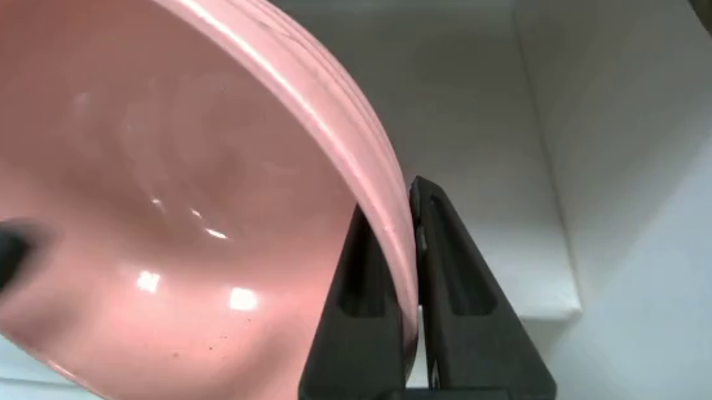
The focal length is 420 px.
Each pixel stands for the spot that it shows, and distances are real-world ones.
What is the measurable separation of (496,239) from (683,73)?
180mm

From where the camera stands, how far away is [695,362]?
6.96 inches

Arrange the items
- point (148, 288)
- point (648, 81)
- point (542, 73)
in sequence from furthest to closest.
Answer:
point (542, 73) → point (648, 81) → point (148, 288)

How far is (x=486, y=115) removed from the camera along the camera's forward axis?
42.6 centimetres

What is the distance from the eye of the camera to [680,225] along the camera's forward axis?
184 mm

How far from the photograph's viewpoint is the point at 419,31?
53.6 centimetres

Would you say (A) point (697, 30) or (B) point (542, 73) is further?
(B) point (542, 73)

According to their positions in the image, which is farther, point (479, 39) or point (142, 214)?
point (479, 39)

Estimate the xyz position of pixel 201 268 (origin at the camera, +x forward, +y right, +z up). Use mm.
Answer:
(160, -58, -26)

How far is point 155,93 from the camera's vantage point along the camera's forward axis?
0.134 metres

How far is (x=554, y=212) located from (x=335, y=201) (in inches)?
10.56

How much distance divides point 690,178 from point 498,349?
166mm

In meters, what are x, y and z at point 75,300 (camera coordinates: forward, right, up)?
(0.148, -0.096, -0.035)

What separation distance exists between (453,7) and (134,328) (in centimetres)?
55.7

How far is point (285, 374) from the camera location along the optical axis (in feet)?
0.464

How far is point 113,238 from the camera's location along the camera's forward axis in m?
0.153

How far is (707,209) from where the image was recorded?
0.166 metres

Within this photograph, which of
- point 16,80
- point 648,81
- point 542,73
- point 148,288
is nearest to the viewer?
point 16,80

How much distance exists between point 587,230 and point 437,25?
36.0cm

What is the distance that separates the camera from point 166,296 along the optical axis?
15.7 centimetres

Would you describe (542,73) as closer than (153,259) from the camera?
No

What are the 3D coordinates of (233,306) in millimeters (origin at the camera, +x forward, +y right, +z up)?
(158, -45, -40)

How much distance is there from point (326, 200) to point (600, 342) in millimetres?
227
